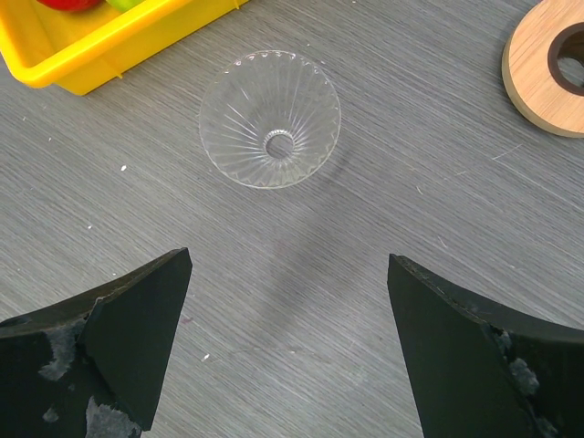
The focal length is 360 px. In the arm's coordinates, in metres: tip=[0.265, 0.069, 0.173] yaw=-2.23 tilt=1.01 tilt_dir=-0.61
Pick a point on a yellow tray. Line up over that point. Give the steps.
Yellow tray: pixel (76, 50)
Spot straight below the gripper: (303, 264)
Error right in the picture ≈ -0.173 m
Error up in the picture ≈ 0.162 m
Picture right, in the arm's axes = (cos(yaw), sin(yaw)) = (cos(-2.23), sin(-2.23)) = (-0.612, -0.790)
Picture up, in the arm's axes = (-sin(yaw), cos(yaw)) = (0.790, -0.612)
Move = error right * picture right + error up * picture up = -0.173 * (-0.612, -0.790) + 0.162 * (0.790, -0.612) = (0.234, 0.038) m
Target = tip + move = (0.265, 0.069) + (0.234, 0.038) = (0.499, 0.107) m
Length of the move = sqrt(0.234^2 + 0.038^2) = 0.237 m
Already lined up (within 0.02 m)? 0.237 >= 0.02, so no
